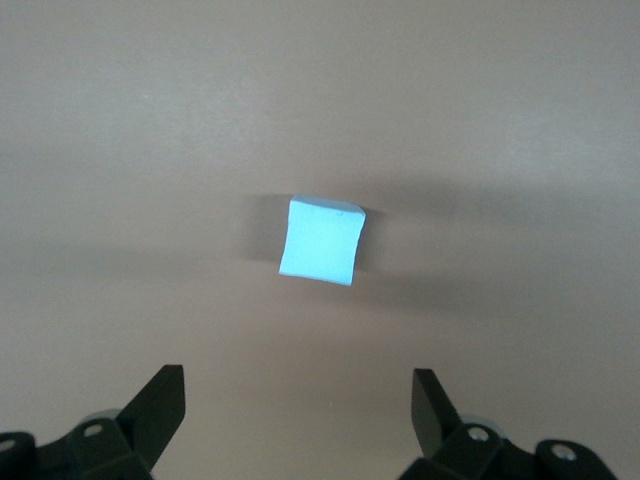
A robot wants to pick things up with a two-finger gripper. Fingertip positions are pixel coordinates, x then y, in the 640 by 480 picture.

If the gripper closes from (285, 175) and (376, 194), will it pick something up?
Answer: No

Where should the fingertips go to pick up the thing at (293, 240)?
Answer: [[276, 227], [365, 244]]

